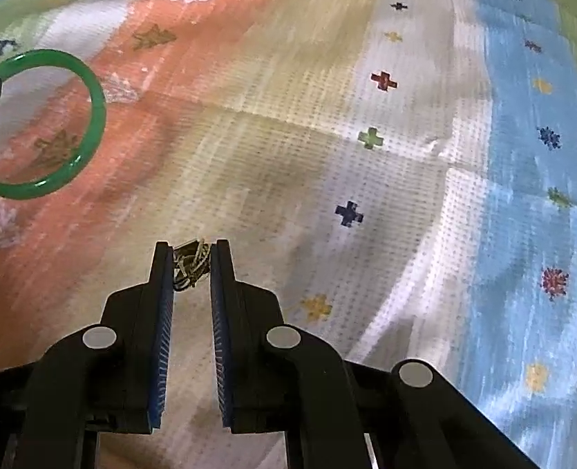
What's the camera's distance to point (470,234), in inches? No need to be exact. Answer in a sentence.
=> The depth of point (470,234) is 10 inches.
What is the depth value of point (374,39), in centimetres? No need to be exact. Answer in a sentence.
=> From the viewpoint of this photo, point (374,39) is 32 centimetres away.
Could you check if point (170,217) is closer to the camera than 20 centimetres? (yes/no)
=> No
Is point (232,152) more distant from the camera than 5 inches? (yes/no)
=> Yes
